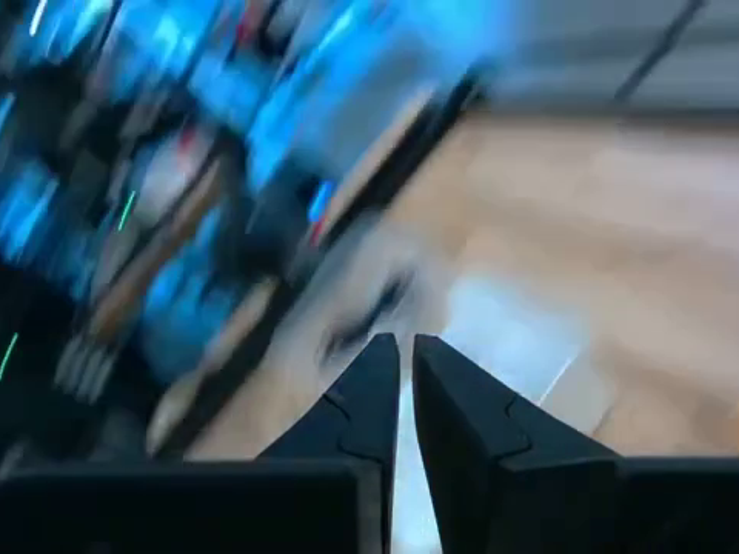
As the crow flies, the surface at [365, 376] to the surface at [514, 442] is 2.8 centimetres.
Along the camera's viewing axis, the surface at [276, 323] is 75.9 centimetres out.
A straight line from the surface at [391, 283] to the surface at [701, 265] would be 33.5 centimetres long.
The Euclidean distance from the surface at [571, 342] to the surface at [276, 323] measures 45.4 centimetres.
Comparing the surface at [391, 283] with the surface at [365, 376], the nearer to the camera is the surface at [365, 376].
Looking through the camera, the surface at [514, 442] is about 6.3 centimetres away.
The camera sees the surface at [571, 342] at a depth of 43.4 centimetres.
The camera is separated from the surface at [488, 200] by 61.2 centimetres.
